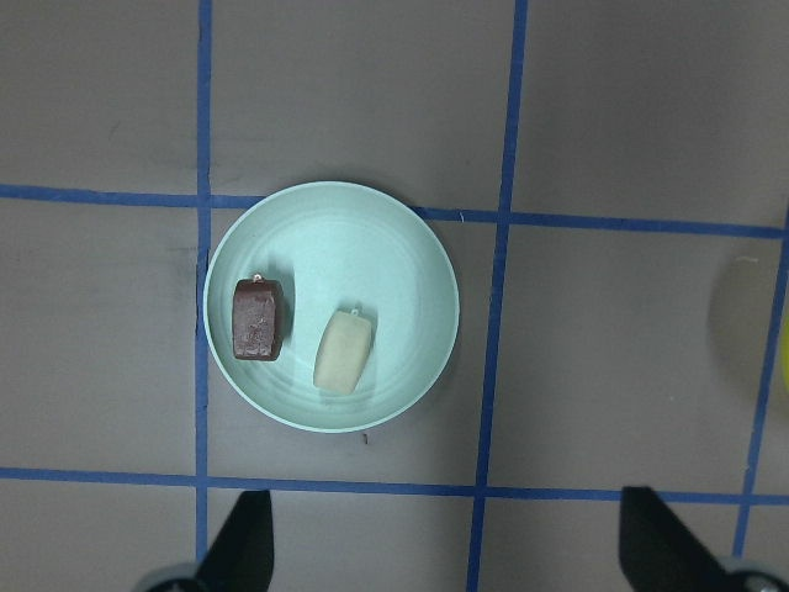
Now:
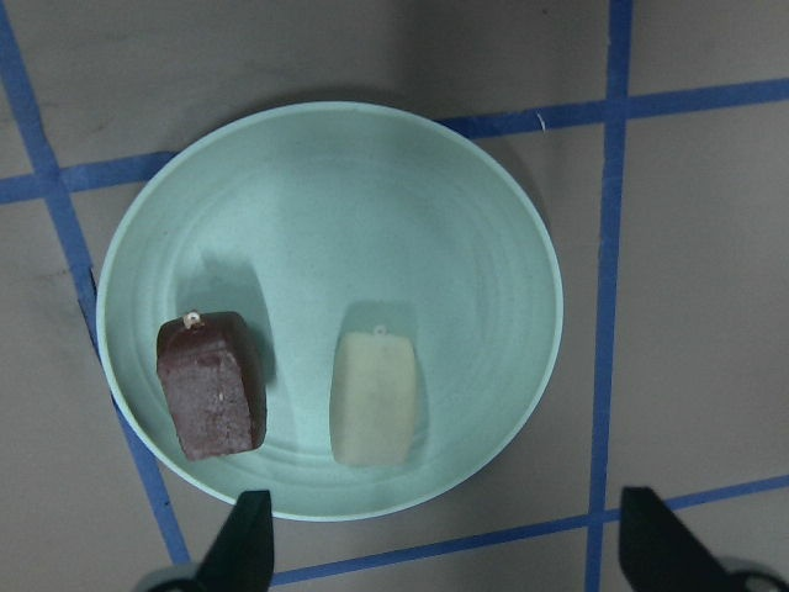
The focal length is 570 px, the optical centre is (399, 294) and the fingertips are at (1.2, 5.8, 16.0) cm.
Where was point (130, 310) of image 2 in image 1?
[224, 272]
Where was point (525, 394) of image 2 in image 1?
[433, 370]
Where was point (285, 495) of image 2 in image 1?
[279, 409]
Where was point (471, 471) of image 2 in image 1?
[392, 415]
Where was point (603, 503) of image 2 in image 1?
[485, 481]
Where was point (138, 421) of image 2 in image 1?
[211, 335]
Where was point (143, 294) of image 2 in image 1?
[233, 266]
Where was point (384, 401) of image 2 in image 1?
[347, 344]
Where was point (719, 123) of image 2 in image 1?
[559, 235]
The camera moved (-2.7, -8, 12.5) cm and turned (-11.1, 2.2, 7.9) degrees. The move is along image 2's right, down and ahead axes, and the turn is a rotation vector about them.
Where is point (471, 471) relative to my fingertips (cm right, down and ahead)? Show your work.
Match in image 1: (392, 415)
Lens distortion: small
Without the rotation = (392, 415) rotated by (11.1, -2.2, -7.9) degrees = (379, 304)
Shift in y = 304 − 471 = -167 px
Pixels from centre = 304 − 294 = 10 px
Depth = (focal length × move down − pixels from centre × move ahead) ÷ shift = (570 × (-8) − 10 × 12.5) ÷ (-167) = (-4560 − 125) ÷ (-167) = -4685 ÷ (-167) = 28.1 cm
Right of the camera = (x − centre x) × depth ÷ focal length = (471 − 399) × 28.1 ÷ 570 = 3.5 cm
Down from the camera = (y − centre y) × depth ÷ focal length = (471 − 294) × 28.1 ÷ 570 = 8.7 cm
Offset = (right, down, depth) − fingertips = (3.5, 8.7, 28.1) − (1.2, 5.8, 16.0) = (2.3, 2.9, 12.1) cm
Between the fingers? no
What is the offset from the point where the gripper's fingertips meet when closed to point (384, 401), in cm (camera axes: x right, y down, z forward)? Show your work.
Match in image 1: (347, 344)
Lens distortion: small
Without the rotation = (347, 344) rotated by (11.1, -2.2, -7.9) degrees = (325, 242)
Shift in y = 242 − 401 = -159 px
Pixels from centre = 242 − 294 = -52 px
Depth = (focal length × move down − pixels from centre × move ahead) ÷ shift = (570 × (-8) − (-52) × 12.5) ÷ (-159) = (-4560 − (-650)) ÷ (-159) = -3910 ÷ (-159) = 24.6 cm
Right of the camera = (x − centre x) × depth ÷ focal length = (384 − 399) × 24.6 ÷ 570 = -0.6 cm
Down from the camera = (y − centre y) × depth ÷ focal length = (401 − 294) × 24.6 ÷ 570 = 4.6 cm
Offset = (right, down, depth) − fingertips = (-0.6, 4.6, 24.6) − (1.2, 5.8, 16.0) = (-1.8, -1.2, 8.6) cm
Between the fingers? no
